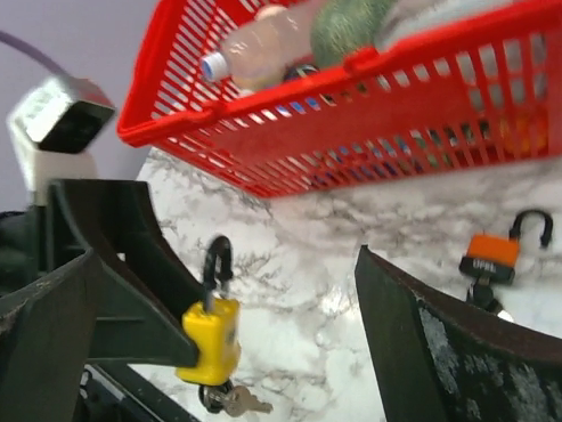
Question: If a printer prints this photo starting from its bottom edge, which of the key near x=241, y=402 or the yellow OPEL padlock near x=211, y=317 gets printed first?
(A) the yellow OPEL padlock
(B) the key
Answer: B

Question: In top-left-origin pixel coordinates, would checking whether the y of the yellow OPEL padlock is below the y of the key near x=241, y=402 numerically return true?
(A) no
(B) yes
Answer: B

